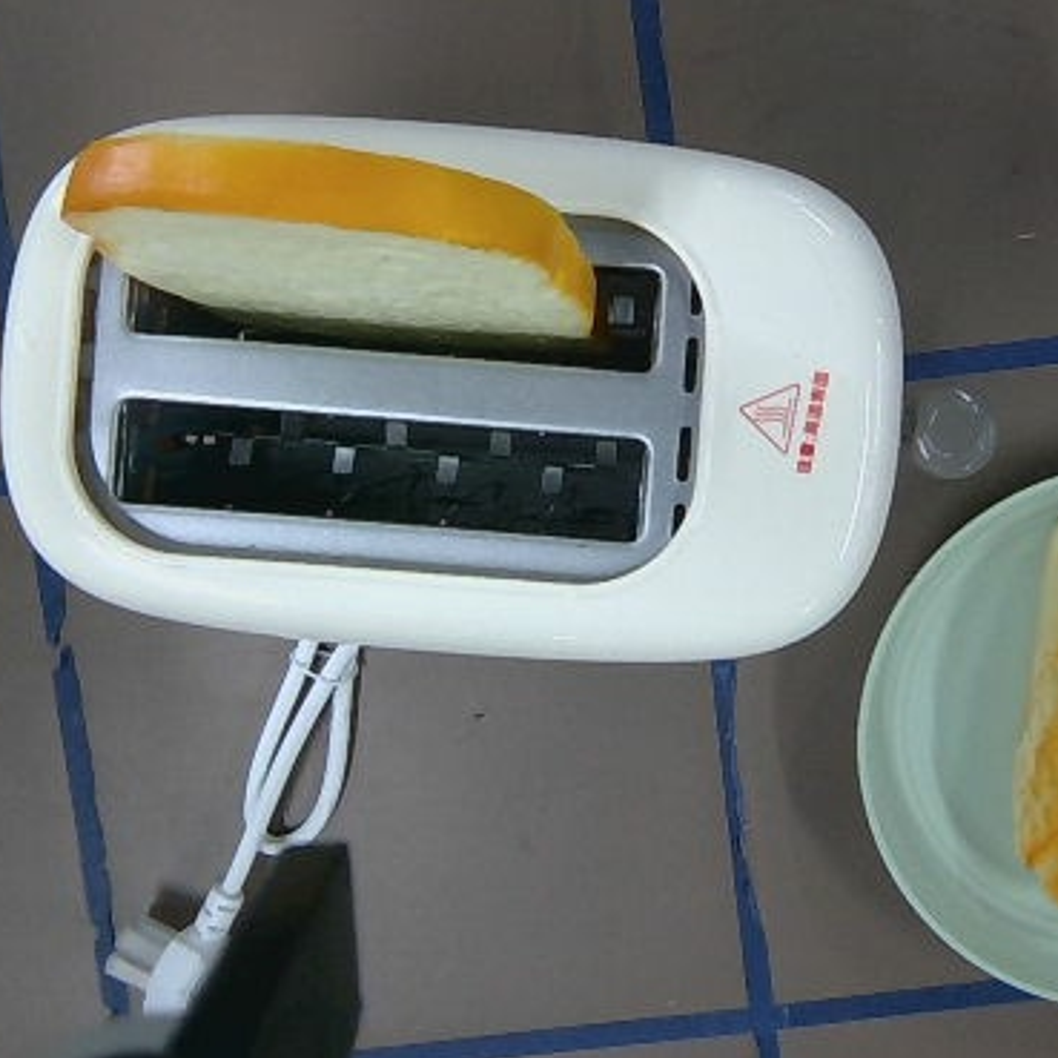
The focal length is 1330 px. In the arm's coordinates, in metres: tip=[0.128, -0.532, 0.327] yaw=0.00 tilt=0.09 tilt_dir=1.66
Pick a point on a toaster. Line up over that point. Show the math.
Toaster: pixel (655, 488)
Spot straight below the gripper: (709, 609)
Error right in the picture: about -0.013 m
Error up in the picture: about 0.029 m
Picture right, in the arm's axes = (cos(yaw), sin(yaw)) = (cos(0.00), sin(0.00)) = (1.000, 0.000)
Picture up, in the arm's axes = (-sin(yaw), cos(yaw)) = (0.000, 1.000)
Move = error right * picture right + error up * picture up = -0.013 * (1.000, 0.000) + 0.029 * (0.000, 1.000) = (-0.013, 0.029) m
Goal = tip + move = (0.128, -0.532) + (-0.013, 0.029) = (0.115, -0.503) m
Length of the move = sqrt((-0.013)^2 + 0.029^2) = 0.032 m
Already lined up (within 0.02 m)? 0.032 >= 0.02, so no
